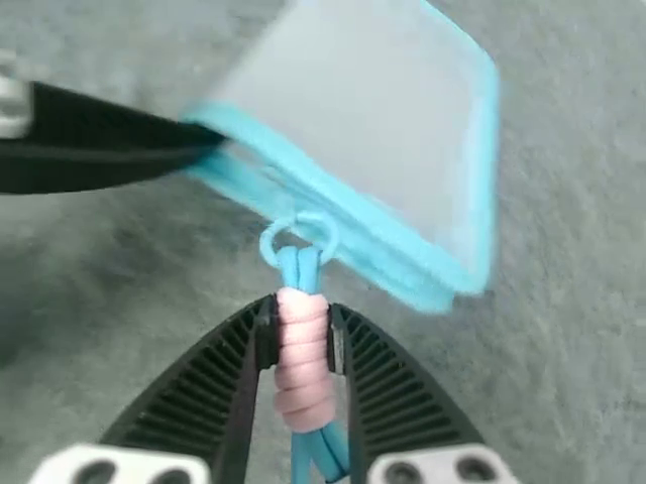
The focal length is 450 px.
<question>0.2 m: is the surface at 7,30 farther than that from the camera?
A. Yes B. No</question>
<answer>A.</answer>
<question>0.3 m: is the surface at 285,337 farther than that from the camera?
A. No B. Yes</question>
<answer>A.</answer>
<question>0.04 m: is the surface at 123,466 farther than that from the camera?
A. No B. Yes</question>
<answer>B.</answer>
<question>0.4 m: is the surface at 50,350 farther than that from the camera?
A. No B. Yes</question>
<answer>A.</answer>
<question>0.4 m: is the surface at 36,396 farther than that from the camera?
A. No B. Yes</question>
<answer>A.</answer>
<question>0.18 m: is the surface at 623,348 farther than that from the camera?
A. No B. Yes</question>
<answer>B.</answer>
